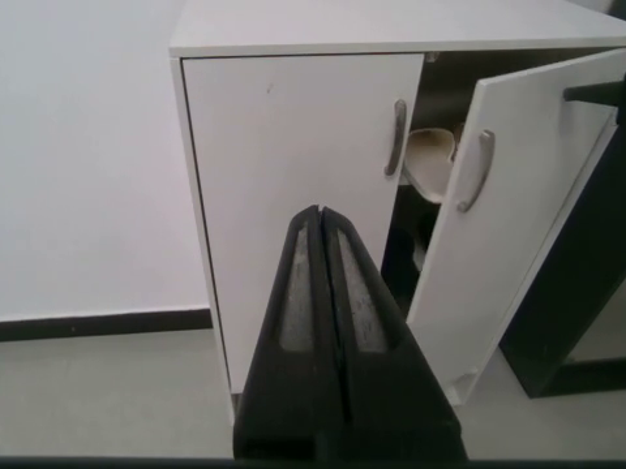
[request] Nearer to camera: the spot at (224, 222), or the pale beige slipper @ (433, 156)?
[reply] the spot at (224, 222)
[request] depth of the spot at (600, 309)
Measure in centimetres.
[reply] 71.9 centimetres
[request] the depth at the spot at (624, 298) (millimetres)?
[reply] 734 millimetres
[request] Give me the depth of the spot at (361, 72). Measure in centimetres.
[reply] 42.1 centimetres
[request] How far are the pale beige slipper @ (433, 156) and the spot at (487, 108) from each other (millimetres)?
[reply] 215 millimetres
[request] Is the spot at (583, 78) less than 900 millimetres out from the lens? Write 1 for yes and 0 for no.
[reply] 1
